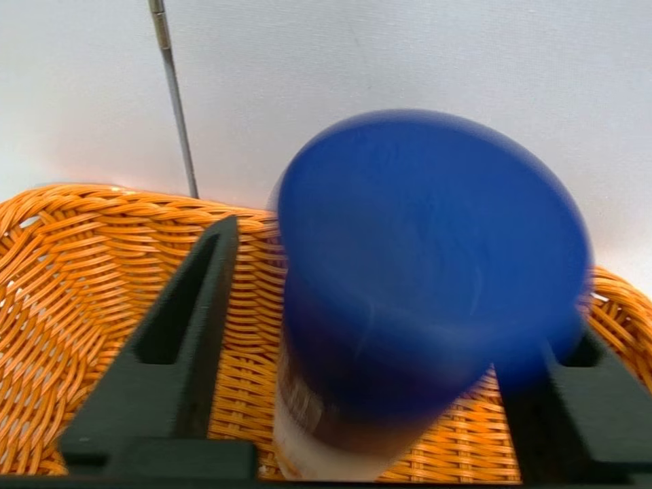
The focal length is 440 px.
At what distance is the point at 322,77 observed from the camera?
16.4cm

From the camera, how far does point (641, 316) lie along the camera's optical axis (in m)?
0.190

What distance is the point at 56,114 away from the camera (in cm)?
18.7

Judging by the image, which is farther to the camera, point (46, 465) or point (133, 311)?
point (133, 311)

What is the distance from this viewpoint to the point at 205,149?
196 millimetres

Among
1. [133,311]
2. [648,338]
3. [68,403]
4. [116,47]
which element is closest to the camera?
[116,47]

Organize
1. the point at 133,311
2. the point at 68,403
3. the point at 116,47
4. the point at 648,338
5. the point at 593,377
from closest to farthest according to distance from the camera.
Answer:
the point at 593,377 → the point at 116,47 → the point at 648,338 → the point at 68,403 → the point at 133,311

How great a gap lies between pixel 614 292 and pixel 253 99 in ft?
0.585

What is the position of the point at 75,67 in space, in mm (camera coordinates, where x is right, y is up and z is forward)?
(-99, 70, 169)

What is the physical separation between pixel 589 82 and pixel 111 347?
0.251m

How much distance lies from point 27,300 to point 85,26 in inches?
4.89

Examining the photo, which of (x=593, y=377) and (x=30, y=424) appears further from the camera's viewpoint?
(x=30, y=424)

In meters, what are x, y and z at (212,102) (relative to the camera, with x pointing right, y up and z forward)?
(-0.046, 0.057, 0.177)

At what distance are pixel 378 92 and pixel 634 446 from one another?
13.5 centimetres

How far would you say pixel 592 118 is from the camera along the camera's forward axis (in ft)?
0.547

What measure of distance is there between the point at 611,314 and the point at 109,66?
0.779 ft

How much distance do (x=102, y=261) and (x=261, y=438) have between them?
0.120 metres

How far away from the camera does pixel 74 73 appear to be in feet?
0.562

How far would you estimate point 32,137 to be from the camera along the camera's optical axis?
0.651 feet

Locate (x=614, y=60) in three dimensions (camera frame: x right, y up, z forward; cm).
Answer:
(9.6, 6.1, 15.0)

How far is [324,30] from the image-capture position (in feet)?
0.495

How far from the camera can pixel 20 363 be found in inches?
7.56

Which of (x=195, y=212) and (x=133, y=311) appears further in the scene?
(x=133, y=311)
